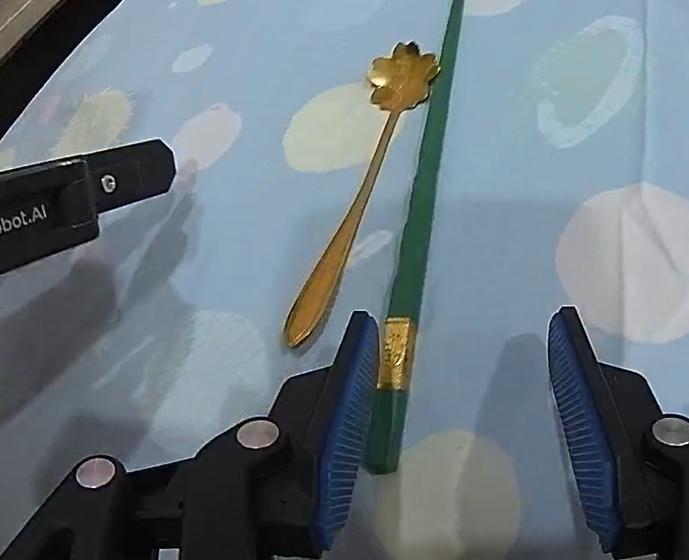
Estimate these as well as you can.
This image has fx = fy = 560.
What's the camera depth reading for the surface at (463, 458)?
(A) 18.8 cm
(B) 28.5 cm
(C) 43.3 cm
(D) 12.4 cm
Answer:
(D)
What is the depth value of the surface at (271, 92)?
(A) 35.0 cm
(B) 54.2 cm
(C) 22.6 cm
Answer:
(C)
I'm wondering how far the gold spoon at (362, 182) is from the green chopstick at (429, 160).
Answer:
2.3 cm
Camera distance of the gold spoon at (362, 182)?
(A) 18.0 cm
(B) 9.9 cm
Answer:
(A)
